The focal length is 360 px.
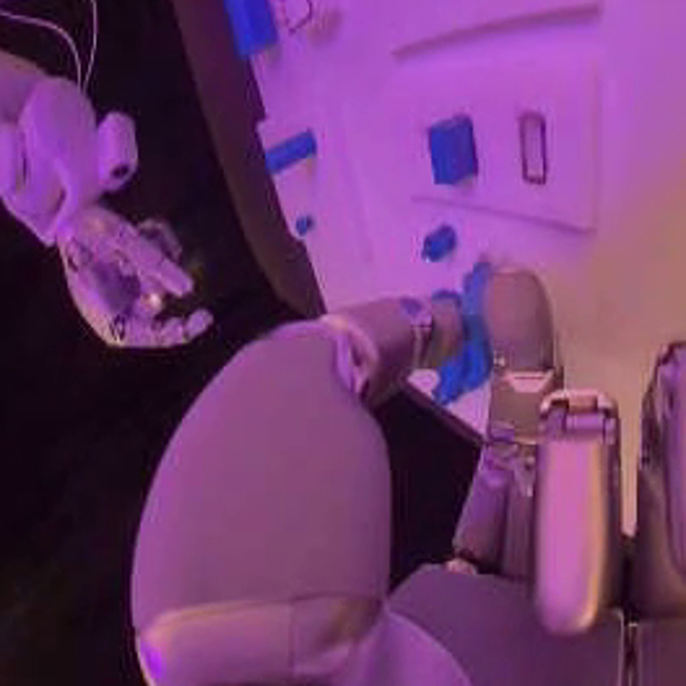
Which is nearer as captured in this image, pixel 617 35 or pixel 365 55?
pixel 617 35

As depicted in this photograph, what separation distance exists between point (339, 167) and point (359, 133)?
0.041 m

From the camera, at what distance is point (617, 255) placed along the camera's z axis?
11.0cm

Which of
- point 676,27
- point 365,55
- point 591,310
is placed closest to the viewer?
point 676,27

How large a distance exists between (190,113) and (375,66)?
56.9 cm

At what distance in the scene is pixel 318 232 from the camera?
0.337 metres

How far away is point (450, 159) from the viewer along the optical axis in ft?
0.459

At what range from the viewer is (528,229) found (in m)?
0.145

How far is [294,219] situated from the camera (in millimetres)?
373

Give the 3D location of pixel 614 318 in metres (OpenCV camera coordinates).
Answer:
(0.116, -0.010, 0.123)

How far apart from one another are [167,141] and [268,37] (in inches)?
18.83

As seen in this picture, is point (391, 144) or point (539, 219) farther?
point (391, 144)

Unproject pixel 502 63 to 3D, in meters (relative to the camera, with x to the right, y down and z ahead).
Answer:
(0.058, -0.092, 0.116)

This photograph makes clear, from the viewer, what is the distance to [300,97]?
26.8cm

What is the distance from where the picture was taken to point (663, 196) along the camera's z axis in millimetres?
84

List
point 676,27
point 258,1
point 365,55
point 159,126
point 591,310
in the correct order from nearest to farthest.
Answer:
point 676,27, point 591,310, point 365,55, point 258,1, point 159,126

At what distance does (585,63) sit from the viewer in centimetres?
8.9

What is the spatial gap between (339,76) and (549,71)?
14.9 centimetres

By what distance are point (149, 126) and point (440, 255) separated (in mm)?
659

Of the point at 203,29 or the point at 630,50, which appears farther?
the point at 203,29

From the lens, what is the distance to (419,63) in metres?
0.153

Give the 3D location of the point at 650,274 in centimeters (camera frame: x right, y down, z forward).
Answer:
(11.5, -2.4, 10.0)

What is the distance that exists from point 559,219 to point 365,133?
0.136 meters
